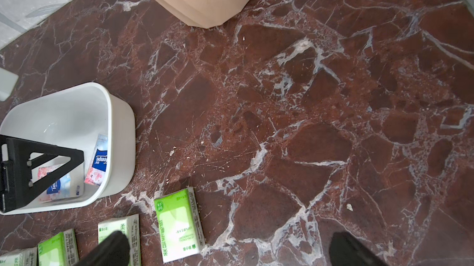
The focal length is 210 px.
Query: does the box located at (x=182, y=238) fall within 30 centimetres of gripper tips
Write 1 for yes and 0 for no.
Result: 1
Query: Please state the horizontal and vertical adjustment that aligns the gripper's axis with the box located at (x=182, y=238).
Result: left 5.9 centimetres, down 15.6 centimetres
